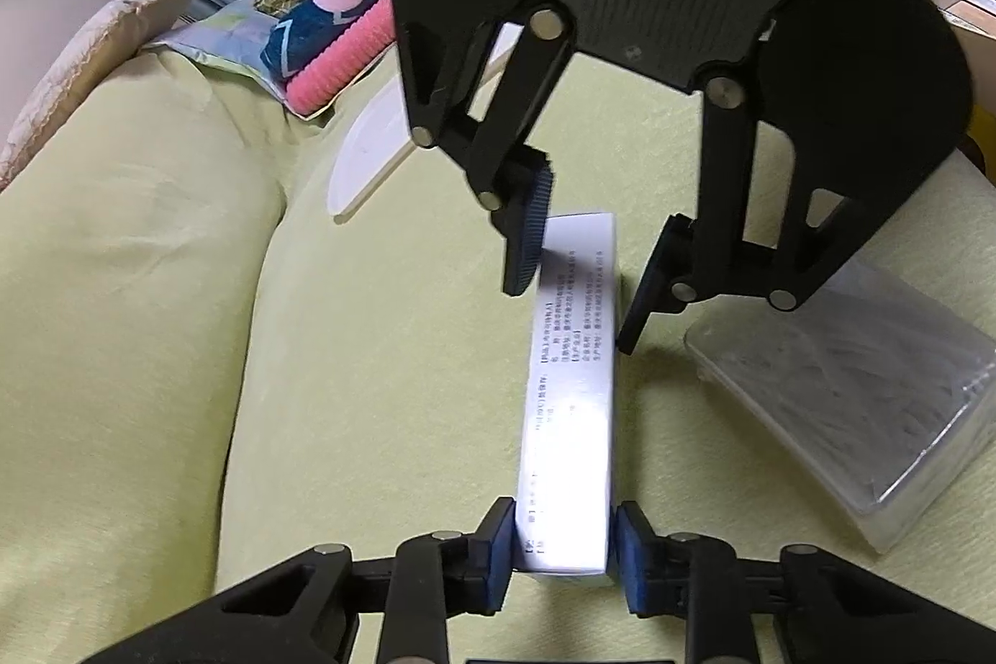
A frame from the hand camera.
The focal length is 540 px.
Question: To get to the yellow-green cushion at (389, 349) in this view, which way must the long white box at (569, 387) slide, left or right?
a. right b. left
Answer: b. left

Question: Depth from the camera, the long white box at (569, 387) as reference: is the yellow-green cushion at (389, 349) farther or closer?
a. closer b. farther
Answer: b. farther

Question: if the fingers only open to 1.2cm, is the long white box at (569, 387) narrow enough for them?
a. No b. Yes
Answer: a. No

